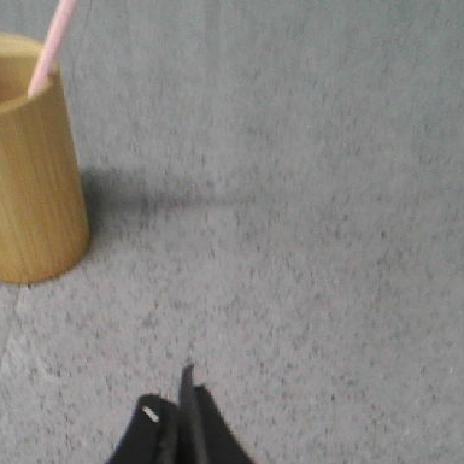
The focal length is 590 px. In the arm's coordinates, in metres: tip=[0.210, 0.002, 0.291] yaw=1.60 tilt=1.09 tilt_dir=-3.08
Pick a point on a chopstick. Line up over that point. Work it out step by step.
Chopstick: at (53, 46)
Where the gripper would land: below the image
Gap right in the image ≈ -0.058 m
Gap up in the image ≈ 0.222 m
Image right, in the arm's axes = (cos(yaw), sin(yaw)) = (cos(1.60), sin(1.60)) = (-0.029, 1.000)
Image up, in the arm's axes = (-sin(yaw), cos(yaw)) = (-1.000, -0.029)
Move = gap right × image right + gap up × image up = -0.058 × (-0.029, 1.000) + 0.222 × (-1.000, -0.029) = (-0.220, -0.064) m
Target = tip + move = (0.210, 0.002) + (-0.220, -0.064) = (-0.010, -0.062) m
Distance to move = √((-0.220)² + (-0.064)²) = 0.229 m
Already lined up (within 0.02 m)? 0.229 ≥ 0.02, so no
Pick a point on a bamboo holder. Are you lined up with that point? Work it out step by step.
Bamboo holder: at (3, 158)
Where the gripper would land: below the image
Gap right in the image ≈ -0.091 m
Gap up in the image ≈ 0.196 m
Image right, in the arm's axes = (cos(yaw), sin(yaw)) = (cos(1.60), sin(1.60)) = (-0.029, 1.000)
Image up, in the arm's axes = (-sin(yaw), cos(yaw)) = (-1.000, -0.029)
Move = gap right × image right + gap up × image up = -0.091 × (-0.029, 1.000) + 0.196 × (-1.000, -0.029) = (-0.193, -0.097) m
Target = tip + move = (0.210, 0.002) + (-0.193, -0.097) = (0.017, -0.095) m
Distance to move = √((-0.193)² + (-0.097)²) = 0.216 m
Lined up (within 0.02 m)? 0.216 ≥ 0.02, so no
